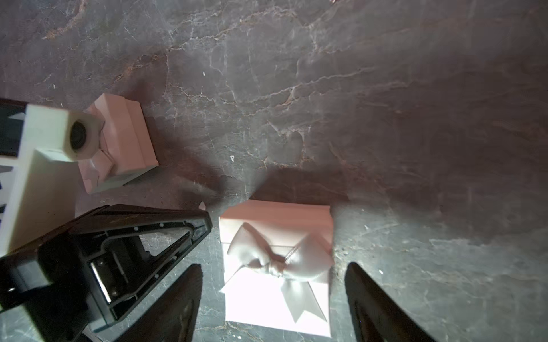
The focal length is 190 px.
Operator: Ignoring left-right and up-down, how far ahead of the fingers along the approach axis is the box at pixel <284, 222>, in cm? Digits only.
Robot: 3.3
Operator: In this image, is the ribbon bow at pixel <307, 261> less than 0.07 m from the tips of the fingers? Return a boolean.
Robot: true
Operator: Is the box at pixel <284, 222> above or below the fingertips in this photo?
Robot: above
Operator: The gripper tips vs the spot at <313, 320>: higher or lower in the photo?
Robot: higher
